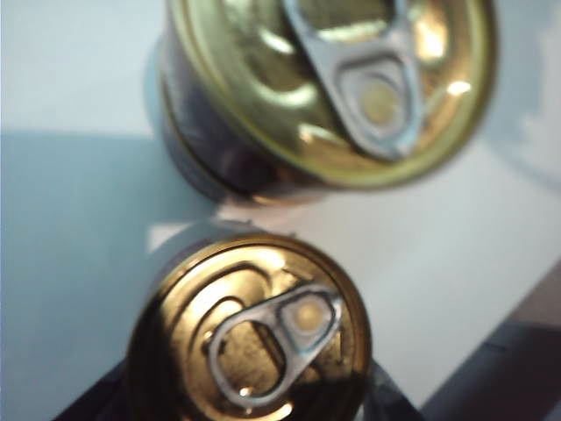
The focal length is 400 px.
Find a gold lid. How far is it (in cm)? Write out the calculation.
Position in the image: (237, 275)
Edges: (136, 327), (368, 327)
Span in pixels = 368 - 136 = 232 px
Actual span ~ 4.7 cm
Distance from the camera = focal length * actual span / span in pixels = 400 * 4.7 / 232 = 8.1 cm
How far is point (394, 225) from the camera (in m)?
0.141
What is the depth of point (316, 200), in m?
0.132
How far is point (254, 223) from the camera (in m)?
0.125
